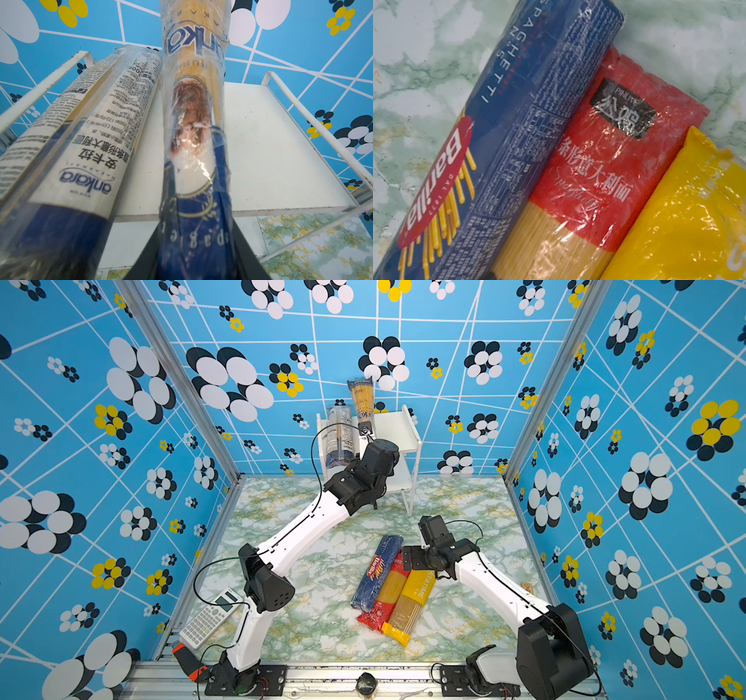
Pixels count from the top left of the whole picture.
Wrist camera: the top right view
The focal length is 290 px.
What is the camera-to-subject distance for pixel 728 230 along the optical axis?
0.470 feet

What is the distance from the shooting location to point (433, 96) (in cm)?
26.7

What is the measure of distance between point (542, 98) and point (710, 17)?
0.118m

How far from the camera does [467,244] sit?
18.5 cm

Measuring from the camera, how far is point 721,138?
0.168 metres

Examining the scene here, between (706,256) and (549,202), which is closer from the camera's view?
(706,256)

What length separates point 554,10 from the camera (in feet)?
0.538

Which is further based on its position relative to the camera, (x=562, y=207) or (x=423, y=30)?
(x=423, y=30)

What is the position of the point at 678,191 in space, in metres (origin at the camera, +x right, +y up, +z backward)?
(0.067, -0.028, -0.155)

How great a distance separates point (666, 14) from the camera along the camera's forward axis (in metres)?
0.182

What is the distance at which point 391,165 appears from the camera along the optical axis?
0.285 metres

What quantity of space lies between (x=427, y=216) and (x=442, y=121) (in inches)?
3.46

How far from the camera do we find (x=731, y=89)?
165 millimetres

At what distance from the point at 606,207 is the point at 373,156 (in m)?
0.213

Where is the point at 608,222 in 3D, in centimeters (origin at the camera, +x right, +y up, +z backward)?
(3.1, -4.6, -17.5)

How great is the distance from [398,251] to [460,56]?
133 millimetres

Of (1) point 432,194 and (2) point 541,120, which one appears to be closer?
(2) point 541,120
